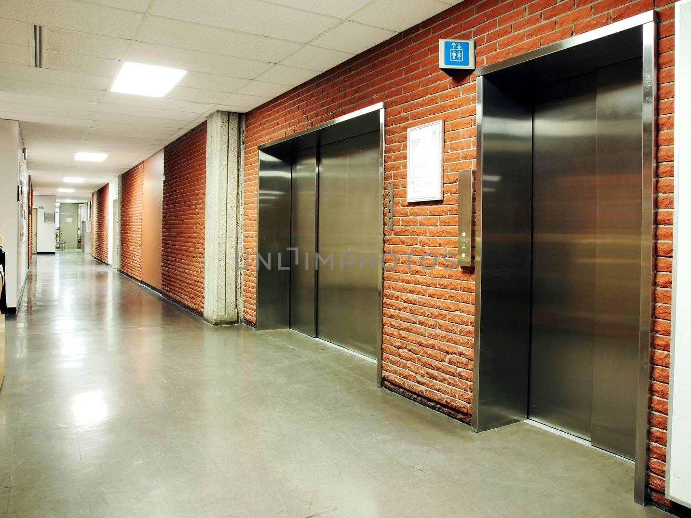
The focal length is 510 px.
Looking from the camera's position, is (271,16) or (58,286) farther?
(58,286)

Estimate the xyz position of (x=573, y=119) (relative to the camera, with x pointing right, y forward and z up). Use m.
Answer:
(1.45, 3.22, 0.89)

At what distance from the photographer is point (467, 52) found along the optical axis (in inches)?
132

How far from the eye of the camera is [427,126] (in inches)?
145

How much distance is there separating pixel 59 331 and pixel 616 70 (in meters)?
6.50

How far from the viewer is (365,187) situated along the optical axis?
5.33m

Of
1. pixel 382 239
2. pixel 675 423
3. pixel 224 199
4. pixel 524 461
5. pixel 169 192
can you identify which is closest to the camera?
pixel 675 423

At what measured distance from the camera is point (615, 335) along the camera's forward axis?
3.00 m

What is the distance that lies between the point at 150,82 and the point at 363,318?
343cm

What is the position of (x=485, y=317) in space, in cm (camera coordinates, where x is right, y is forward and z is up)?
(92, 332, -39)

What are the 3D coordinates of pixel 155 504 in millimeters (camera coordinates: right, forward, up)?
(-890, 2360, -1149)

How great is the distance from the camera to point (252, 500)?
7.92ft

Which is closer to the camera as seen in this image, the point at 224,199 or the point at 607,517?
the point at 607,517

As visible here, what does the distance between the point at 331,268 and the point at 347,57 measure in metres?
2.36

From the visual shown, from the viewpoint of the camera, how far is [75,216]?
102 ft

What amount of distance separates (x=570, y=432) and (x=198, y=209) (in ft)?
20.8

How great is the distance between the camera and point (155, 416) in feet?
11.5

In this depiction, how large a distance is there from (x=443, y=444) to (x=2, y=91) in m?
6.12

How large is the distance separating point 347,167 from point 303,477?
3.65 metres

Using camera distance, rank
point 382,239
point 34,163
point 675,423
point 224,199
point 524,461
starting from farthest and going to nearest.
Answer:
1. point 34,163
2. point 224,199
3. point 382,239
4. point 524,461
5. point 675,423

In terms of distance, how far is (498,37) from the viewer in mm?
3222

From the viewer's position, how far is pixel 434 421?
349 cm

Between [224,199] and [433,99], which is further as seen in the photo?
[224,199]
